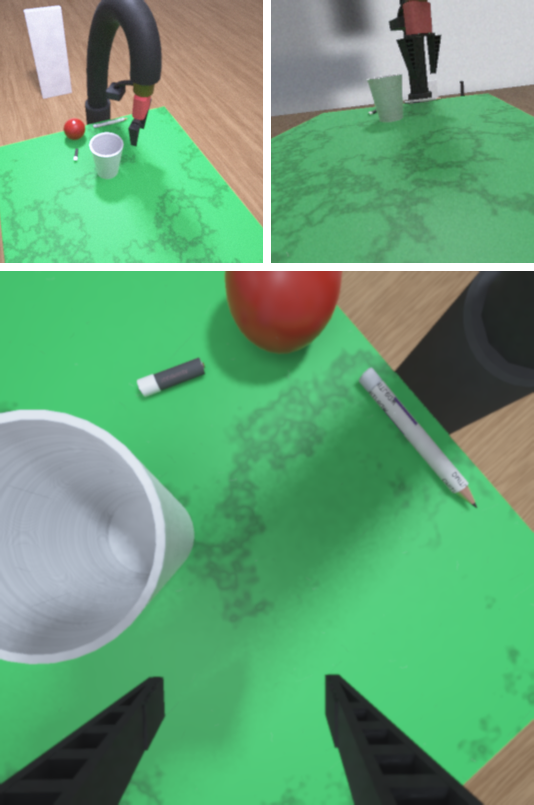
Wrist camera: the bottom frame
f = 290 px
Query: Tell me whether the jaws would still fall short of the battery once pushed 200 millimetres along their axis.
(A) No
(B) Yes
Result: A
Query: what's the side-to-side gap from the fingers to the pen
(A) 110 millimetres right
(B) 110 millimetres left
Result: A
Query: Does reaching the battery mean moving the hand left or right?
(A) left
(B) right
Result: A
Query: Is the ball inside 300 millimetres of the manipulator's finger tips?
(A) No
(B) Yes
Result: B
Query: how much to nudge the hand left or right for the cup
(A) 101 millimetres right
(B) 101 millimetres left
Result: B
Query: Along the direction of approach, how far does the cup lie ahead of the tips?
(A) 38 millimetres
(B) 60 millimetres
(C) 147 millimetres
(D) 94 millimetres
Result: B
